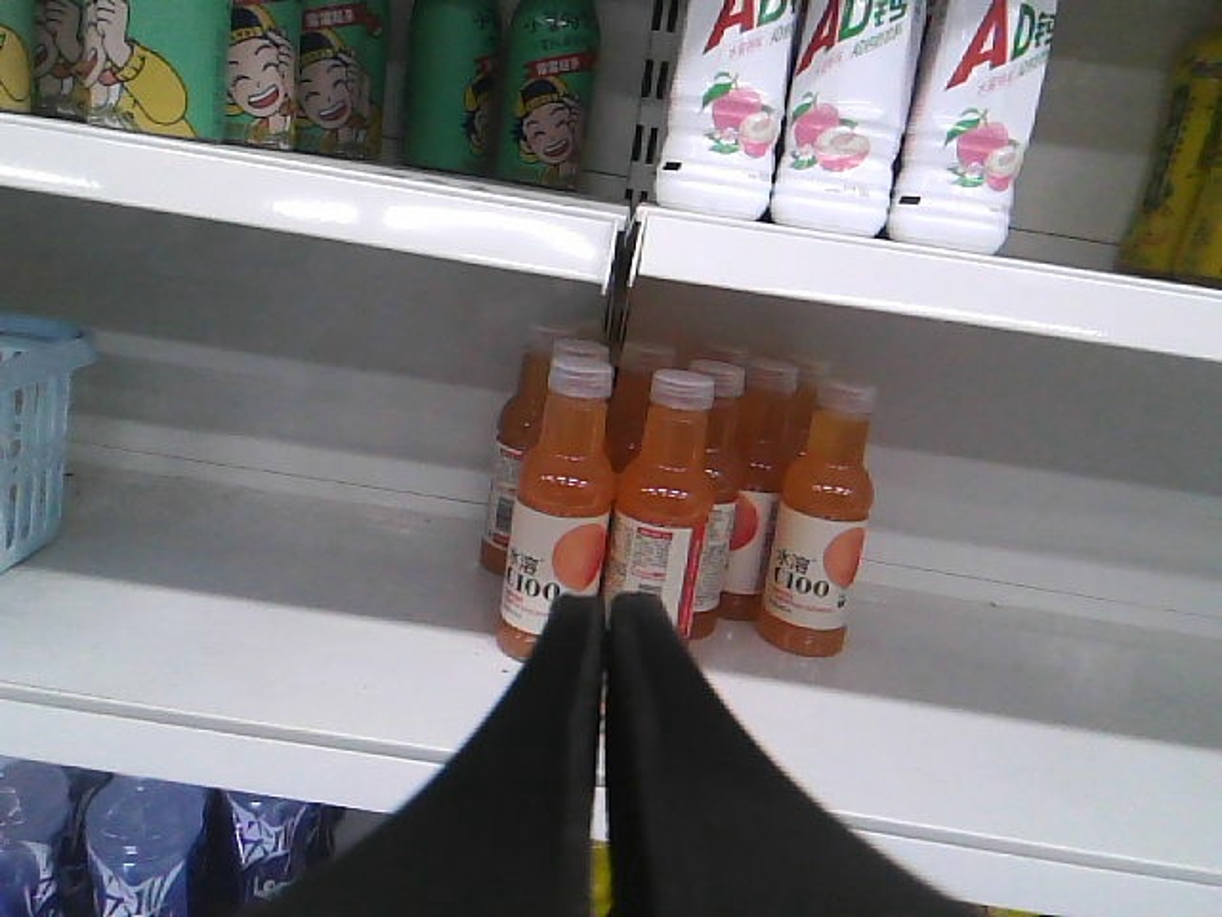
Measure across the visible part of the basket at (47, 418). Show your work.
Physical size ~ 15.6 cm
Endpoints: (47, 319), (47, 541)
Size in the image = 541 - 319 = 222 px
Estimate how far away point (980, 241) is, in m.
0.50
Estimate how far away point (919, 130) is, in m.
0.51
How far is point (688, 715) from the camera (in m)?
0.09
